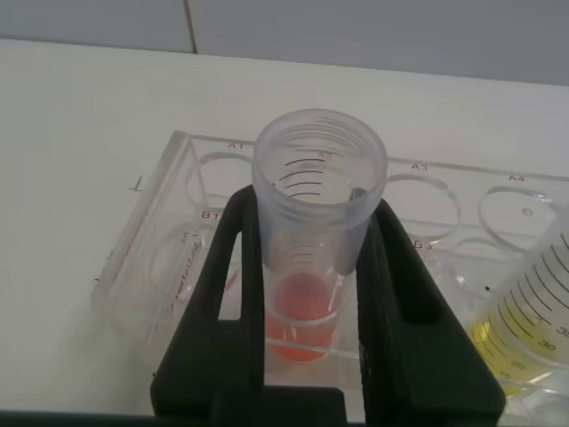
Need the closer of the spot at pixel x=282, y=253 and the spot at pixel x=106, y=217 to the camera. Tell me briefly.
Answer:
The spot at pixel x=282, y=253 is in front.
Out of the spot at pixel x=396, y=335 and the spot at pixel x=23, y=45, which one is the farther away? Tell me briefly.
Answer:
The spot at pixel x=23, y=45.
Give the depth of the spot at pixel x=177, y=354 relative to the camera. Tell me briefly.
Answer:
It's about 0.073m away.
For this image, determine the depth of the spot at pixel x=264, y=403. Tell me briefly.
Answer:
I'd estimate 0.063m.
